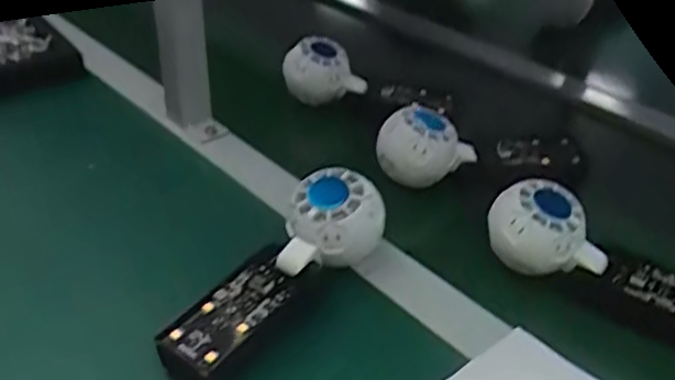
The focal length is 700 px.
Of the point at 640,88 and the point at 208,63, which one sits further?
the point at 640,88

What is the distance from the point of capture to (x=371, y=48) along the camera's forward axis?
2.348ft

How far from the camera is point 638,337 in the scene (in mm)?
448

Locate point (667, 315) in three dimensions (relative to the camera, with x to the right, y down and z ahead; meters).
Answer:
(0.208, 0.079, 0.441)

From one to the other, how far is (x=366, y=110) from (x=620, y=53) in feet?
2.290

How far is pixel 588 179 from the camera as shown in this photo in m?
0.591

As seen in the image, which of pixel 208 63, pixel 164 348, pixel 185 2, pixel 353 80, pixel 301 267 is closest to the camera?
pixel 164 348

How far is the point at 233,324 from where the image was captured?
0.401m

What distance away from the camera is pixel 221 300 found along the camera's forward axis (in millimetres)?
414

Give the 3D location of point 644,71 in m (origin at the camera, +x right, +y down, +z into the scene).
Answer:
(0.548, -0.211, 1.252)

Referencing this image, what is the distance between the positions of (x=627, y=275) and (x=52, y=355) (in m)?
0.553

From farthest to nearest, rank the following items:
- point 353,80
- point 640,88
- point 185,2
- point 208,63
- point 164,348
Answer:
point 640,88 > point 353,80 > point 208,63 > point 185,2 > point 164,348

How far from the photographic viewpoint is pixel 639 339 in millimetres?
448

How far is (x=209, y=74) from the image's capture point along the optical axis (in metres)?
0.596

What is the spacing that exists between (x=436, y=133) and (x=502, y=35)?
38.1cm

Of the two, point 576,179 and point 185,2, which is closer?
point 185,2

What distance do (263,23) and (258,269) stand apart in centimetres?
34.6

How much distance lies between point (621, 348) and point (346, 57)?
0.384 m

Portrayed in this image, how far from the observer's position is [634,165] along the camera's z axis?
57.4cm

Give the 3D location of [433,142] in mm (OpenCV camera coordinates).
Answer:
(76, -38, 555)

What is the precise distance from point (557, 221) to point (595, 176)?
5.67 inches

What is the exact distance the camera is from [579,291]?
1.572 feet

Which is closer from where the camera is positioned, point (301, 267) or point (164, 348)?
point (164, 348)
